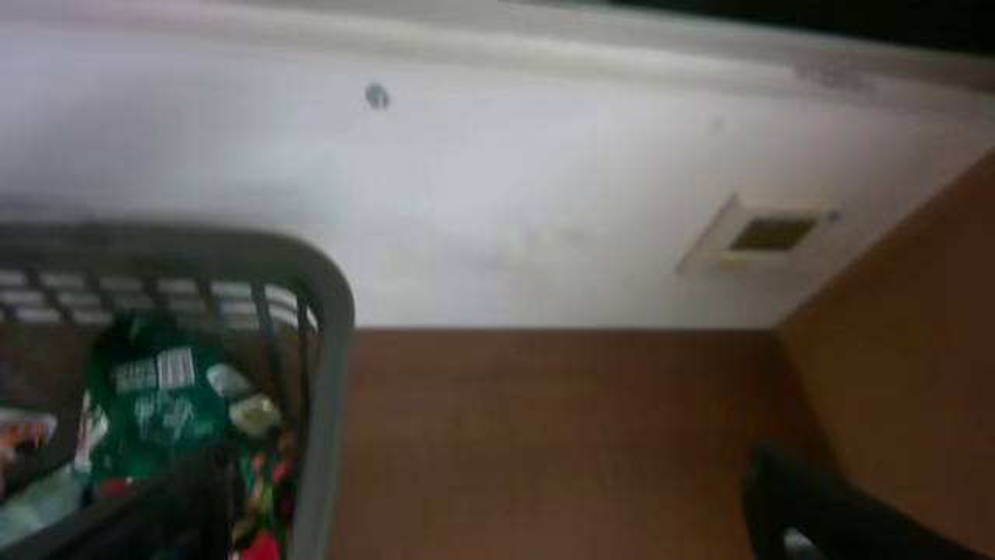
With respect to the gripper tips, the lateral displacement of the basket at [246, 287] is 18 centimeters to the left.
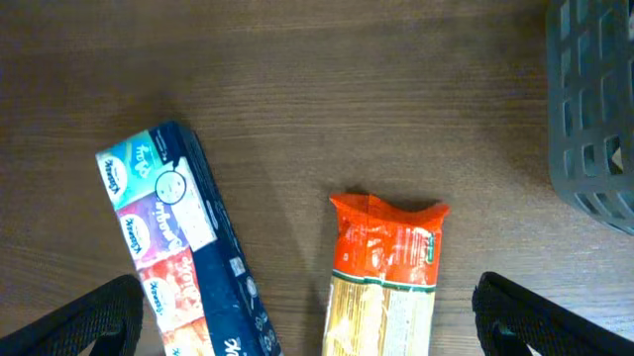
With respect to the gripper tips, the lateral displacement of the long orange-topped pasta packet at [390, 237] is 6 centimeters to the right.
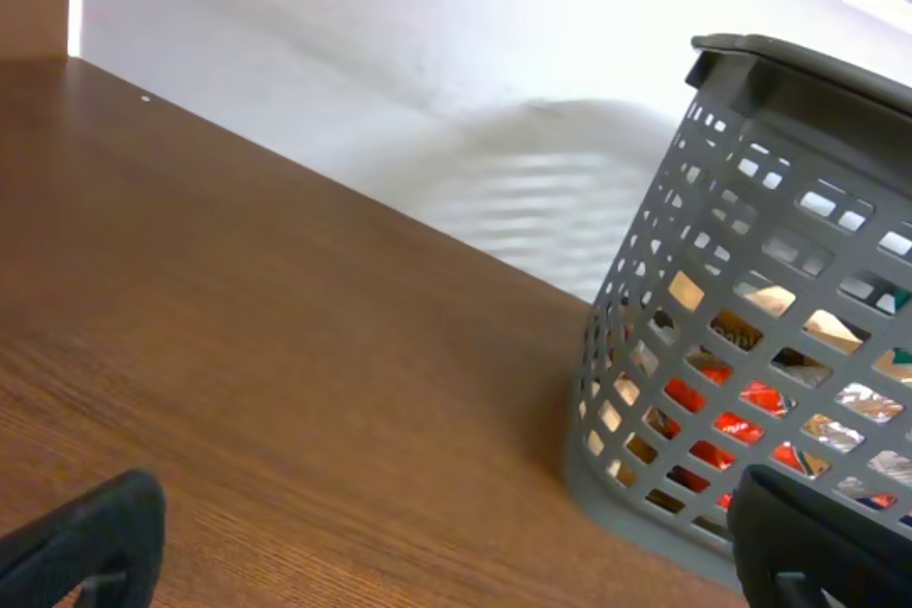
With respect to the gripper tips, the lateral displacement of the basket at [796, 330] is 15 centimeters to the right.
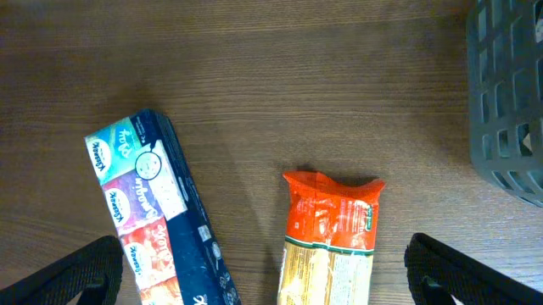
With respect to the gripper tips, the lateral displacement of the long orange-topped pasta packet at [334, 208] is 6 centimeters to the right.
